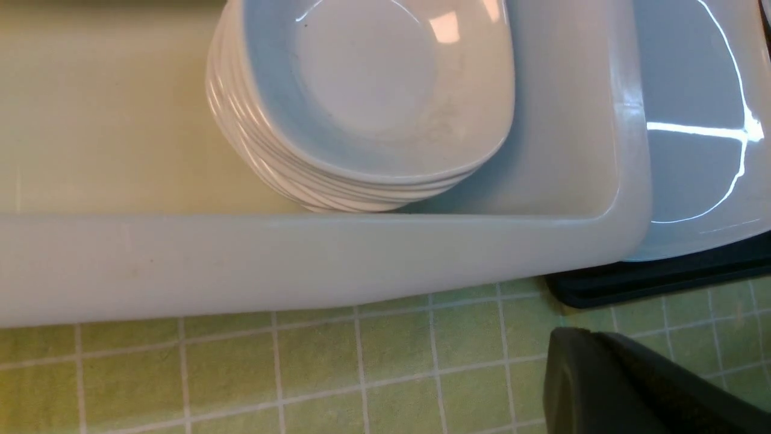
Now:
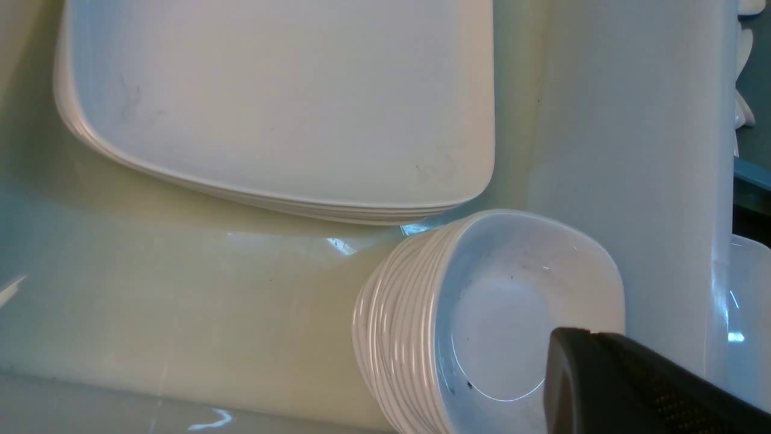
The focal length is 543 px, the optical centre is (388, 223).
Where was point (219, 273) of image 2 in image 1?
[49, 84]
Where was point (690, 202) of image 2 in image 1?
out of view
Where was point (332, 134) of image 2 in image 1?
out of view
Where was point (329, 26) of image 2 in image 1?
out of view
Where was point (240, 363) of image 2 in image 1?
[102, 174]
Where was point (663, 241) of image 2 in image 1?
out of view
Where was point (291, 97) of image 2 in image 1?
out of view
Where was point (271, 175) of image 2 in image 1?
out of view
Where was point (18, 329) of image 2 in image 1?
out of view
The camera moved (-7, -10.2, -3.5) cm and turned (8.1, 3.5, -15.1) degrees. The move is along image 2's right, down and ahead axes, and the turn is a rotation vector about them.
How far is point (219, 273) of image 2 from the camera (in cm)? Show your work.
Same point in image 1: (49, 84)
Lens distortion: small
Corrected for the turn = (49, 84) rotated by (-8.1, -3.5, 15.1) degrees = (54, 72)
Shift in y = 72 − 273 = -201 px
Pixels from centre = 72 − 223 = -151 px
Depth = (focal length × move down − pixels from centre × move ahead) / shift = (543 × (-10.2) − (-151) × (-3.5)) / (-201) = (-5538.6 − 528.5) / (-201) = -6067.1 / (-201) = 30.2 cm
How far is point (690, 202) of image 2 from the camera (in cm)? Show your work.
Same point in image 1: out of view, so can't triangulate
Depth by eye ≈ 30.6 cm
